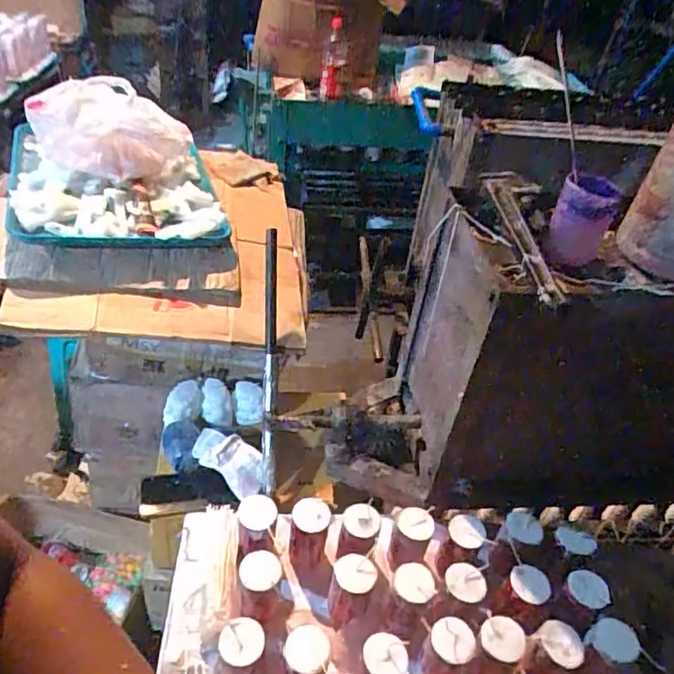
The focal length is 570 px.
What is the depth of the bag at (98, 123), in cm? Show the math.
Endpoints: (24, 107), (193, 144)
Actual span ~ 29.9 cm
Span in the image = sqrt((193 - 24)**2 + (144 - 107)**2) = 173 px
Depth = focal length * actual span / span in the image = 570 * 29.9 / 173 = 98.5 cm
